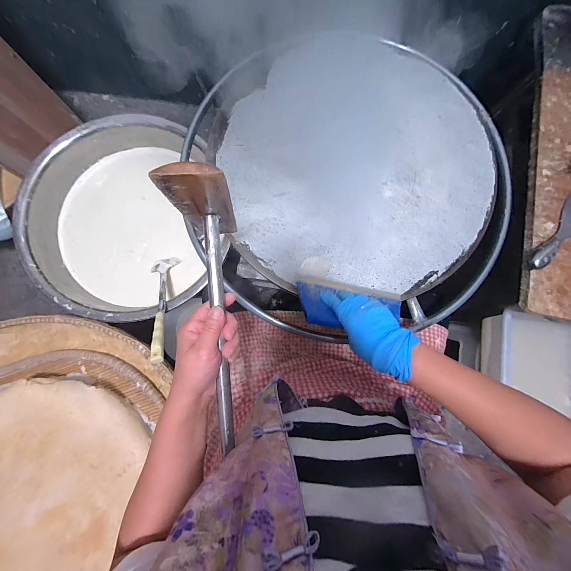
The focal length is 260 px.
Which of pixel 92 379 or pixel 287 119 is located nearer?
pixel 287 119

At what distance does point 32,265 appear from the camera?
2.068 ft

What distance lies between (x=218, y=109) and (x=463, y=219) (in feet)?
1.792

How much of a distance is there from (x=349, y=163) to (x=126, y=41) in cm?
118.7

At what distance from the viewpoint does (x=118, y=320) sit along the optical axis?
62.2 centimetres

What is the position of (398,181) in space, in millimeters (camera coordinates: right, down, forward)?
(229, -210, 516)

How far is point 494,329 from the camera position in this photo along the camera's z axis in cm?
68.2

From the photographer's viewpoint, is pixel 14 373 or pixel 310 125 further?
pixel 14 373

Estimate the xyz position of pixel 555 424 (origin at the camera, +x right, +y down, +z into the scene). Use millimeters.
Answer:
(301, 155, 285)

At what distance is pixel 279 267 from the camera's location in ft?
1.591

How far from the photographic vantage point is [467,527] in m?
0.169

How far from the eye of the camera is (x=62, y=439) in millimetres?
535

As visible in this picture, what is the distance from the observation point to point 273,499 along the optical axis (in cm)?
19.9

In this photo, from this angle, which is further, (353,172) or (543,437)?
(353,172)

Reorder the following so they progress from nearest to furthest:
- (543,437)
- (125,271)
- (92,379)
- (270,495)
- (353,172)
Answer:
1. (270,495)
2. (543,437)
3. (353,172)
4. (92,379)
5. (125,271)

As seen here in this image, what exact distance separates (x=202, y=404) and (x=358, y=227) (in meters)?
0.400

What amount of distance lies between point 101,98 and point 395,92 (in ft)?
4.058

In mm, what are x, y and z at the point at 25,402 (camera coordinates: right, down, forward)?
(-550, 248, 540)

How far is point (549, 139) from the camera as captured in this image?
22.24 inches

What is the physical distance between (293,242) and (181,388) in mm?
317

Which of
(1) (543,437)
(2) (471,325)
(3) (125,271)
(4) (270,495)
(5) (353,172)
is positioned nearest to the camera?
(4) (270,495)

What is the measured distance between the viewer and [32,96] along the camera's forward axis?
0.791 meters

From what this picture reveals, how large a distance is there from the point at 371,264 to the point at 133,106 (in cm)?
129.2
